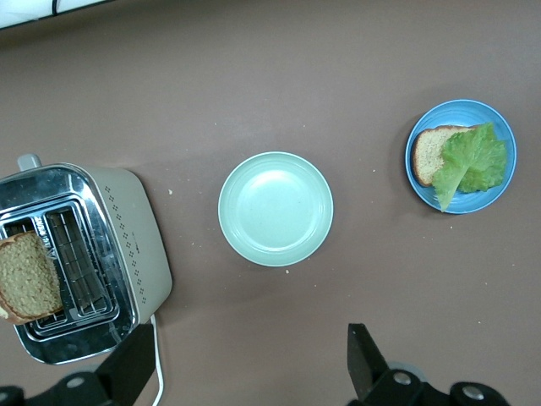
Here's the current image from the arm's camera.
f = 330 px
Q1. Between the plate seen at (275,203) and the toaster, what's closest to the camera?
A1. The toaster.

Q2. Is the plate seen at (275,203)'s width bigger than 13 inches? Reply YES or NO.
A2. NO.

